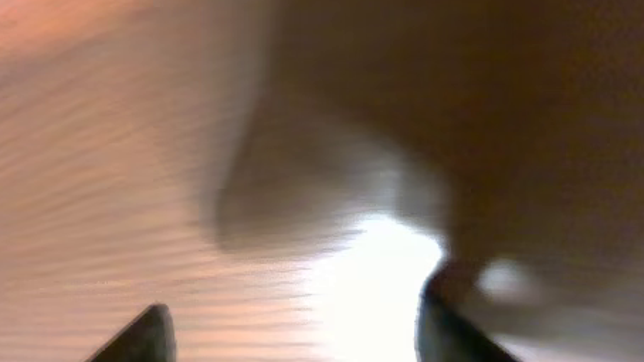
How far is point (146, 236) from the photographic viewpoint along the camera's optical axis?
11.2 centimetres

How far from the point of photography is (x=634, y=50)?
0.218 feet

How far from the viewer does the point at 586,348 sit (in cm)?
8.9

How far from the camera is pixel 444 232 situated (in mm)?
87

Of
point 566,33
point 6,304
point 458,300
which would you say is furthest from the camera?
point 6,304

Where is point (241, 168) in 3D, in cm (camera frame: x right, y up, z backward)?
(-1.7, 0.3, -9.5)

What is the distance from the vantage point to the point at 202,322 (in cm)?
11.9

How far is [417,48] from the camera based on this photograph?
0.075m

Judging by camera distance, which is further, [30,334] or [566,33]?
[30,334]

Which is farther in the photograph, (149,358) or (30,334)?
(30,334)

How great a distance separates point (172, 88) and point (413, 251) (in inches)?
2.28

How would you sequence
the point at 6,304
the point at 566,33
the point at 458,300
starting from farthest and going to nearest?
the point at 6,304 → the point at 458,300 → the point at 566,33

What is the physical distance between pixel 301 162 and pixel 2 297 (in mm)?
125

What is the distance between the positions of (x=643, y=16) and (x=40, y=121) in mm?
120

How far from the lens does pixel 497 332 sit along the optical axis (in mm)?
93

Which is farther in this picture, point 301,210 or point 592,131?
point 301,210

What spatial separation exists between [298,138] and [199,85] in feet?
0.074

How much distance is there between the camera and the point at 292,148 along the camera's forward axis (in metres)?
0.089

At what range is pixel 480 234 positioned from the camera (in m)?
0.085

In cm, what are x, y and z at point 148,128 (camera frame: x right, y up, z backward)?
(-3.8, 1.1, -9.8)

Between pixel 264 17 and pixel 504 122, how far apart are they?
44 millimetres

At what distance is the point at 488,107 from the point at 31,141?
106mm

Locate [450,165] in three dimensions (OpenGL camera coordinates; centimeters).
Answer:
(2.2, 0.3, -8.1)
